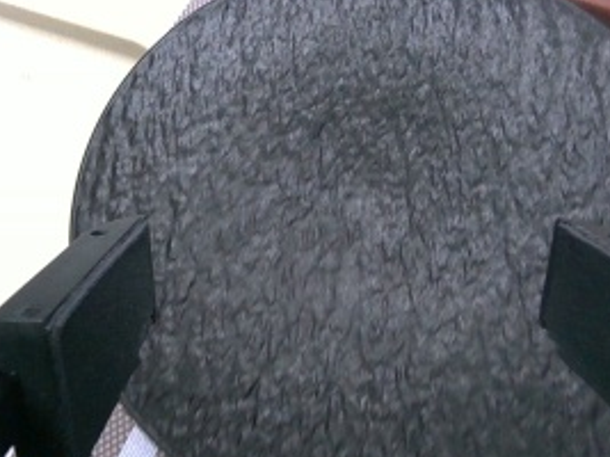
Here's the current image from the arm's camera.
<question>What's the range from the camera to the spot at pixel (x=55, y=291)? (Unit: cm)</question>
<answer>7.0</answer>
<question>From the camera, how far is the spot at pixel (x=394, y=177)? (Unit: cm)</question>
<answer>17.8</answer>
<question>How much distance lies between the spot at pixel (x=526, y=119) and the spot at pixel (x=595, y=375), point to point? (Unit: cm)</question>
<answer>11.5</answer>
